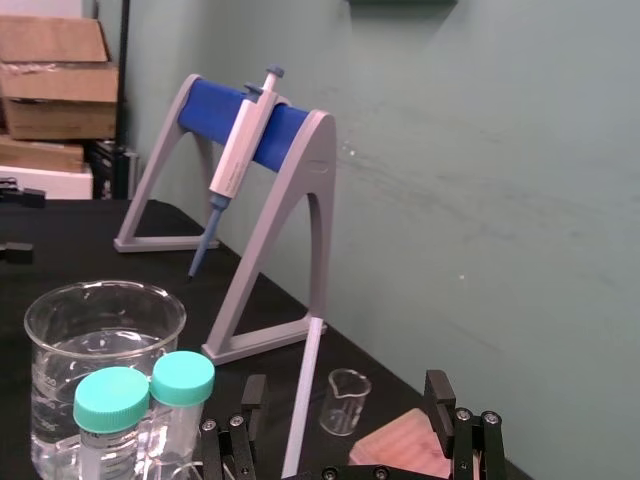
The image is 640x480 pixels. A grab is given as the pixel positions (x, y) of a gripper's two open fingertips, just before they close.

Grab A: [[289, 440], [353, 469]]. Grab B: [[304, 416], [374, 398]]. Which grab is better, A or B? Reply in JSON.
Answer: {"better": "B", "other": "misses"}

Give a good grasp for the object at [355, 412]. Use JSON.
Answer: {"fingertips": [[311, 395], [371, 418]]}

